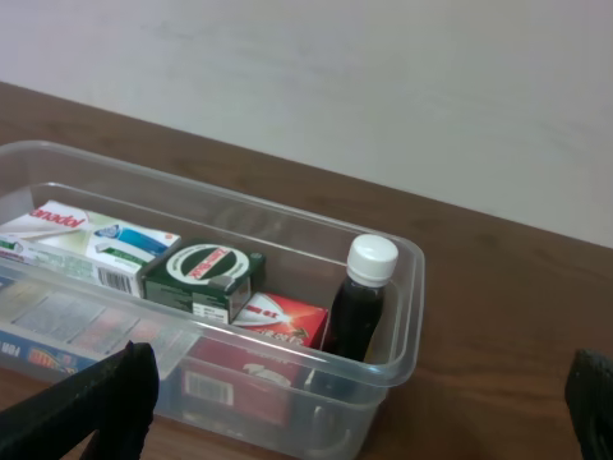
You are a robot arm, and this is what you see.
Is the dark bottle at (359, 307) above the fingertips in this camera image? Yes
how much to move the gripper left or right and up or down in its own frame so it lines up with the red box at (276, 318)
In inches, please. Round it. 2 in left / 4 in down
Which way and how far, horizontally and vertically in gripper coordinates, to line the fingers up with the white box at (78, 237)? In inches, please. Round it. 8 in left / 2 in down
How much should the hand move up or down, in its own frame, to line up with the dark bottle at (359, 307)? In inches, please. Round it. 3 in down
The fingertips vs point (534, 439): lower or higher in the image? Higher
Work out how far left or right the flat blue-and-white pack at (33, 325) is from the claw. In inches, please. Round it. 8 in left
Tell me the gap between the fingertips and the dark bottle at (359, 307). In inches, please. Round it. 6 in
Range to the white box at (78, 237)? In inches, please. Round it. 12 in
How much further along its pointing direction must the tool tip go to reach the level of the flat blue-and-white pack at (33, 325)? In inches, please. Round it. 5 in
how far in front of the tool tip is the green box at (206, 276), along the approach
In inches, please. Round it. 7 in
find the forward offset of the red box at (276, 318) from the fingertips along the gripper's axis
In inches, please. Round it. 6 in
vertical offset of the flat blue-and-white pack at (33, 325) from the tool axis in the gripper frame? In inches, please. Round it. 4 in down
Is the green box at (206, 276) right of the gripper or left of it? Left
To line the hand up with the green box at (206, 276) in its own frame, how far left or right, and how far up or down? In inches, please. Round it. 4 in left / 3 in down
